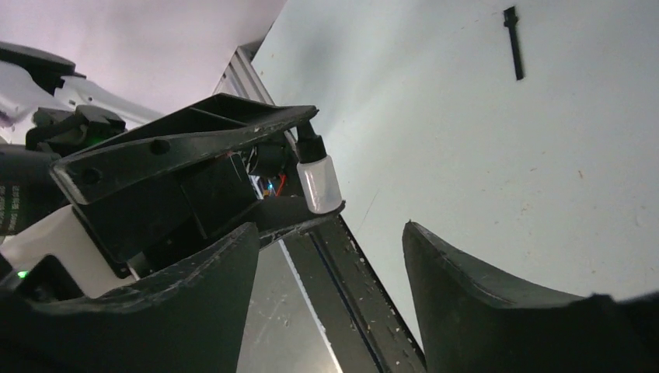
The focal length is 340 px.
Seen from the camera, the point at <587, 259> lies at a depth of 28.7 cm.
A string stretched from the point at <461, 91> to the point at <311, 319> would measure 37.5 cm.
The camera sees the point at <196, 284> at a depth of 7.9 cm.
